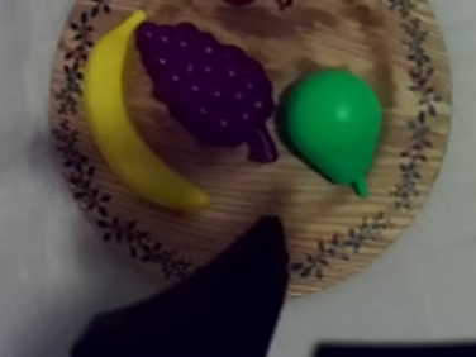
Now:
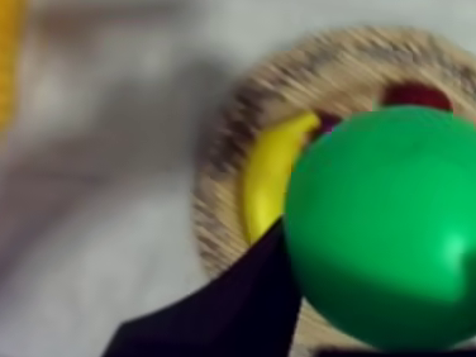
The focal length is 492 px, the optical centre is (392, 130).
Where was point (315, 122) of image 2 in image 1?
[144, 17]
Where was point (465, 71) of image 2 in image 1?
out of view
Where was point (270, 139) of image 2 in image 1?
[100, 48]
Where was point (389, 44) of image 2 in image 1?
out of view
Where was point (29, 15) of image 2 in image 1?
out of view
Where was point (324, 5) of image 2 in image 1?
out of view
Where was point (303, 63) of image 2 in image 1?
out of view
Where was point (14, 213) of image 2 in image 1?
out of view
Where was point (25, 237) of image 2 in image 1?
out of view
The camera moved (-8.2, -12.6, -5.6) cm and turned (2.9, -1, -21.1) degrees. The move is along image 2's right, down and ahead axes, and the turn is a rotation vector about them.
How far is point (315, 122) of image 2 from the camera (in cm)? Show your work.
Match in image 1: (144, 17)
Lens distortion: too large to triangulate
Estimated depth ≈ 40.3 cm
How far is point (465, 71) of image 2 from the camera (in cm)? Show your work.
Match in image 1: out of view, so can't triangulate
Estimated depth ≈ 44.9 cm
